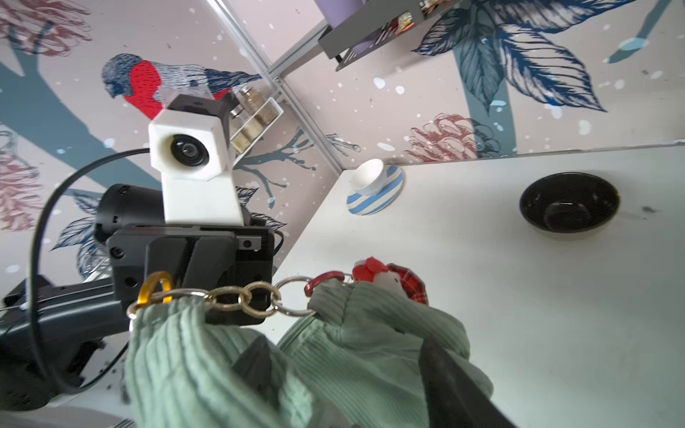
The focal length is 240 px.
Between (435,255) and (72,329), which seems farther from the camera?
(435,255)

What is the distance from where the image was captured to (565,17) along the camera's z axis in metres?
0.387

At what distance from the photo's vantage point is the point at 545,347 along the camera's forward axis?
12.87 inches

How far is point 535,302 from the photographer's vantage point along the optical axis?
1.190 feet

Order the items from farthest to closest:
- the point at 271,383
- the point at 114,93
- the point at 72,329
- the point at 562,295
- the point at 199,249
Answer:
the point at 114,93 → the point at 562,295 → the point at 72,329 → the point at 199,249 → the point at 271,383

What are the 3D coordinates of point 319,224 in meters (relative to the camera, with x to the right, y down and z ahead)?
(-0.083, 0.043, 0.843)

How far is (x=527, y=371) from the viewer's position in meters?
0.324

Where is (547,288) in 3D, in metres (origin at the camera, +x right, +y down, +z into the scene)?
(0.310, 0.109, 0.365)

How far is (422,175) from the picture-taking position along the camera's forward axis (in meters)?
0.684

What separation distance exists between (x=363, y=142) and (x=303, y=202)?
1.037 feet

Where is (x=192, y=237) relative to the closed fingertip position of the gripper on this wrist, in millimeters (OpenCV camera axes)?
(-99, -35, 62)

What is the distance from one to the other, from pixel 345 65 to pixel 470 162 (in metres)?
0.381

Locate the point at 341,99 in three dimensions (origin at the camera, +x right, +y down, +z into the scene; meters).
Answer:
(-0.005, -0.331, 0.762)

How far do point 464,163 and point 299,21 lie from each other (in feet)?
1.808

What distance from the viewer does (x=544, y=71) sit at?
451mm

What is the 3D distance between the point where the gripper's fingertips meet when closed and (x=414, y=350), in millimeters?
61

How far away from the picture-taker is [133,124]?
0.618 metres

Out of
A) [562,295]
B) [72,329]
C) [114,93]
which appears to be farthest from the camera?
[114,93]

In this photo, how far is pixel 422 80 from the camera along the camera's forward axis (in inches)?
23.23

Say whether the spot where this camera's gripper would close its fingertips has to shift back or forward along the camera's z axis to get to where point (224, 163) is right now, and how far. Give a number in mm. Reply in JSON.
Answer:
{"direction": "forward", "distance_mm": 55}

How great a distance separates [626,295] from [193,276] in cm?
49.2

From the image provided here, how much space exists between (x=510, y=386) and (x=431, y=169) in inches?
19.20

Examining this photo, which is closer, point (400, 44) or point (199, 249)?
point (199, 249)

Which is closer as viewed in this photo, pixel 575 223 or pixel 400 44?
pixel 575 223

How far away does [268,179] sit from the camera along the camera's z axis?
855mm

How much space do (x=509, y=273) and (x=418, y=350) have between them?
1.192 feet

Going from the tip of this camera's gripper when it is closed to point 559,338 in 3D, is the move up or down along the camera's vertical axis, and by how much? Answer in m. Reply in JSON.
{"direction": "down", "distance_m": 0.109}
